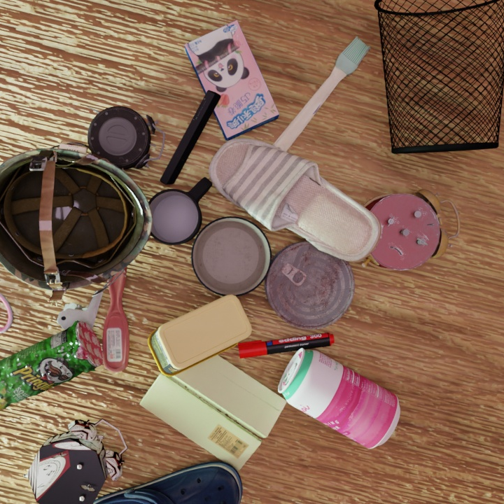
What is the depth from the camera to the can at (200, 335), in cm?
91.1
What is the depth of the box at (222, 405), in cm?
96.5
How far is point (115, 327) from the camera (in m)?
0.948
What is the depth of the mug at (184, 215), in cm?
93.1
